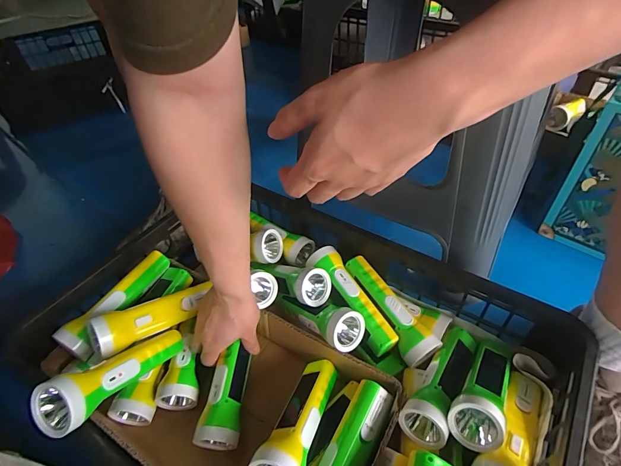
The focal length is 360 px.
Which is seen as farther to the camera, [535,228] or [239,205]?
[535,228]

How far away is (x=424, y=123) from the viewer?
19.6cm

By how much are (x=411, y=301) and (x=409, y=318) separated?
71mm

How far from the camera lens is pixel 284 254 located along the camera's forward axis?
0.575m

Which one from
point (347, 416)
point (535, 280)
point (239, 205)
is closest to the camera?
point (239, 205)

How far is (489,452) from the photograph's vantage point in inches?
14.07

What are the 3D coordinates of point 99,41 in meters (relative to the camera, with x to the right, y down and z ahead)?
(-0.850, -0.769, 1.437)

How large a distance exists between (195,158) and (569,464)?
408mm

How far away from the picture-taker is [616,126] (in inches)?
19.79

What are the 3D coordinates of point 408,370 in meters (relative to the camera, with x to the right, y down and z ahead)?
(0.129, 0.180, 0.471)

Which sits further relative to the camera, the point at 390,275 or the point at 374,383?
the point at 390,275

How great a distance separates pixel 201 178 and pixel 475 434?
0.360 metres

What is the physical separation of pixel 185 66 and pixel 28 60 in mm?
1536

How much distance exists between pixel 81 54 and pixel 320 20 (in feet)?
4.702

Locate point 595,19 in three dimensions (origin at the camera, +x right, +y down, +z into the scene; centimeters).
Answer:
(12.2, -9.1, 15.3)

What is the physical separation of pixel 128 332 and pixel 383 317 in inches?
12.73

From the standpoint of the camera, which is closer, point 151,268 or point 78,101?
point 151,268

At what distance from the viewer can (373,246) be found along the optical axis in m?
0.535

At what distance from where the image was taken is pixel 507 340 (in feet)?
1.562

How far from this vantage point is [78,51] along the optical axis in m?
1.417

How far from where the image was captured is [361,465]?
0.383 meters

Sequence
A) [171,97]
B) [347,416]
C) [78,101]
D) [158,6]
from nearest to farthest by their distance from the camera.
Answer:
[158,6]
[171,97]
[347,416]
[78,101]

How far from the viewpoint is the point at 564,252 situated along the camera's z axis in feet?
2.099
